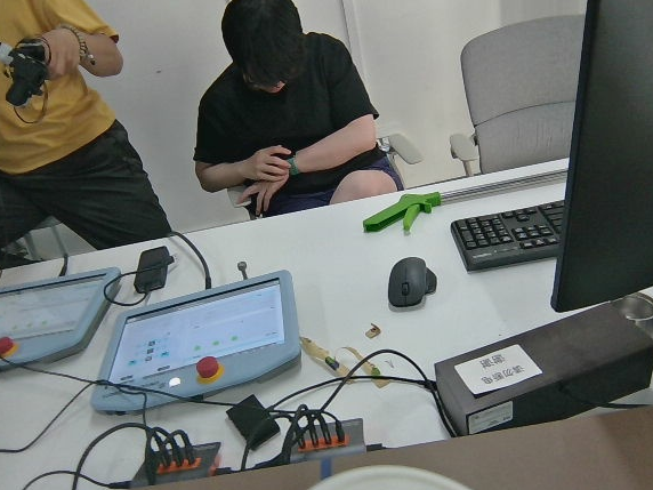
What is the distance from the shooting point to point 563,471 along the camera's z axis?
0.426 metres

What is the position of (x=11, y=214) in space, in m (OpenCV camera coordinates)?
(-0.838, -0.082, 1.421)

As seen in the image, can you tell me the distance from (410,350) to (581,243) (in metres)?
0.304

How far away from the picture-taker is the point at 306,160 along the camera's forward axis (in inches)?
56.13

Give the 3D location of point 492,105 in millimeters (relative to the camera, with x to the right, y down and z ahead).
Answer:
(512, -429, 1625)

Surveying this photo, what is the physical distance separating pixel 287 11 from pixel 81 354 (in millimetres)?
885

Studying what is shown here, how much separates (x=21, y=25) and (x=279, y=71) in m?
0.644

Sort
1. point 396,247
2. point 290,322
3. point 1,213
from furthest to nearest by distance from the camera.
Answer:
point 1,213 → point 396,247 → point 290,322

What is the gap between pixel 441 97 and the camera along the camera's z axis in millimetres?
2266

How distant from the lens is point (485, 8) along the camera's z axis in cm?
208.3

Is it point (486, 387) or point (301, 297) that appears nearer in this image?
point (486, 387)

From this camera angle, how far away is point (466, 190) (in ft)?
3.389

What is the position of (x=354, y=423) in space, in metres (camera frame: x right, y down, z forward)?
(0.033, 0.209, 0.614)

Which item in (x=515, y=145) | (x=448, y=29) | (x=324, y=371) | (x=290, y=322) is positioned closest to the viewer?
(x=324, y=371)

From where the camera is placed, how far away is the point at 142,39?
6.869 ft

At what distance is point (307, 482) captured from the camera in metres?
0.467

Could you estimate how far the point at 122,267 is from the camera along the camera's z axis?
3.492ft

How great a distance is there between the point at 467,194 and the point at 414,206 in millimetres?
111

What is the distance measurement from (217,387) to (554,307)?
42.8cm

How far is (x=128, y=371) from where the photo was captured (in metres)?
0.764

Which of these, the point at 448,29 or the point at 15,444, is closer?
the point at 15,444

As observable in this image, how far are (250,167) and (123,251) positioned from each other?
0.436 m

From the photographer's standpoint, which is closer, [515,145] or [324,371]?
[324,371]
